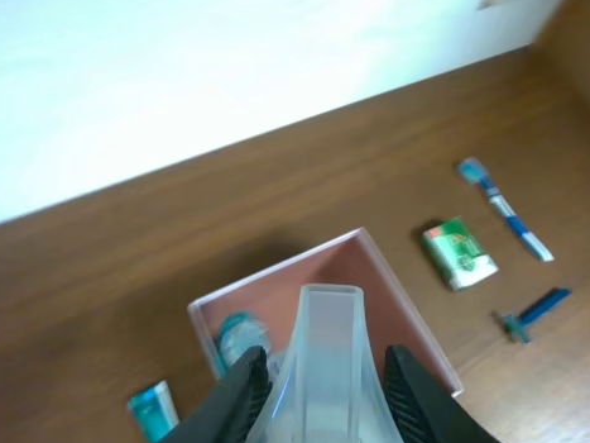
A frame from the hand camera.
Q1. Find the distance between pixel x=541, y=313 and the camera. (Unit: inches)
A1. 20.0 in

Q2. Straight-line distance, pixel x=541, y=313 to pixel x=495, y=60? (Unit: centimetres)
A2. 50.7 cm

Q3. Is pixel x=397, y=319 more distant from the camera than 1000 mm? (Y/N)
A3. N

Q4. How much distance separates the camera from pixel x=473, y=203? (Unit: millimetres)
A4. 593 mm

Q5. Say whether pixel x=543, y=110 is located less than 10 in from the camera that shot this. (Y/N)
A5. N

